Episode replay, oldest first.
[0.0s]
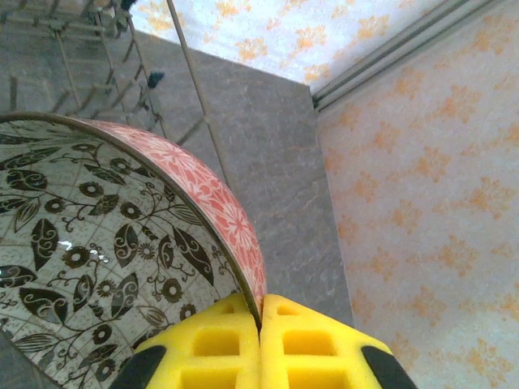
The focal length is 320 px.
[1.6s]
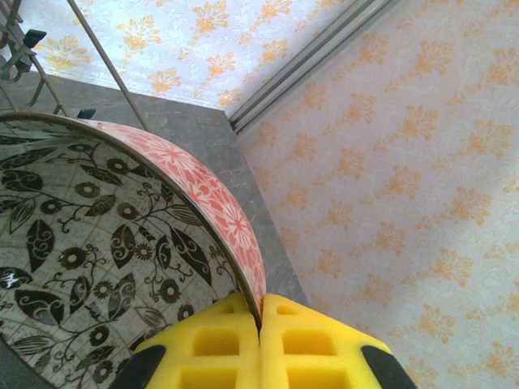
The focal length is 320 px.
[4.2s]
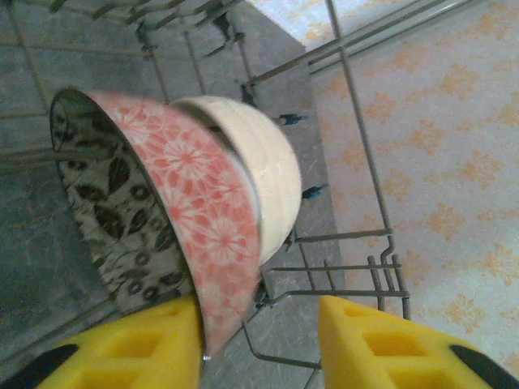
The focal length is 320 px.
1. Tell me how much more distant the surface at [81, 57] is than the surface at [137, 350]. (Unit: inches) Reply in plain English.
By about 6.5 in.
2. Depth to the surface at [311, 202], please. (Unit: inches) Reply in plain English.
Close to 19.3 in.
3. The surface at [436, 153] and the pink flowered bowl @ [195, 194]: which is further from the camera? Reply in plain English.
Farther: the surface at [436, 153]
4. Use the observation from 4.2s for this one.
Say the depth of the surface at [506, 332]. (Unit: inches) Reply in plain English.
17.9 in.
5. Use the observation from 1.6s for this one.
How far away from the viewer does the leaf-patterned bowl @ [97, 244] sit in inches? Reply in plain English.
Looks like 5.4 in.
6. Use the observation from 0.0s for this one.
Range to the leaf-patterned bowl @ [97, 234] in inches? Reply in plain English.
Looks like 5.4 in.
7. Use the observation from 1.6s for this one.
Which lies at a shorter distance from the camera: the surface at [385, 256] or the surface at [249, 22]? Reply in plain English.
It's the surface at [249, 22].
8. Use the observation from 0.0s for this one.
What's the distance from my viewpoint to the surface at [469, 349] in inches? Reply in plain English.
17.3 in, roughly.
